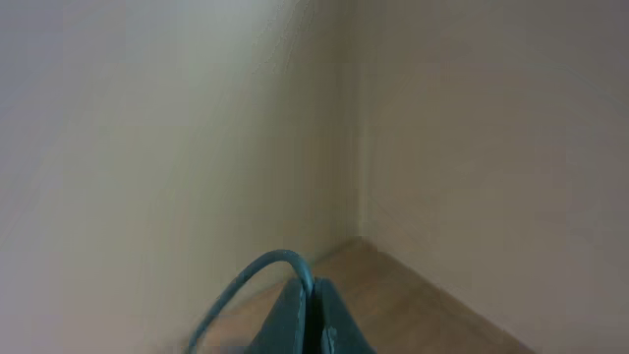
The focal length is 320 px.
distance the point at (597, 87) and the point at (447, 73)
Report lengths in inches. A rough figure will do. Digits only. 7
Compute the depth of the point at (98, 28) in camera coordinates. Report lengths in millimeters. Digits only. 389
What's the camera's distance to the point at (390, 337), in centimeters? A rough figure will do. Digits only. 62
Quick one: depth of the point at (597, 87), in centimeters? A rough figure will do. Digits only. 36
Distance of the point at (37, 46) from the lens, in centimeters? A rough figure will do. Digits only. 36
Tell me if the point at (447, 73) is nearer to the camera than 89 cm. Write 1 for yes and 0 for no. 1
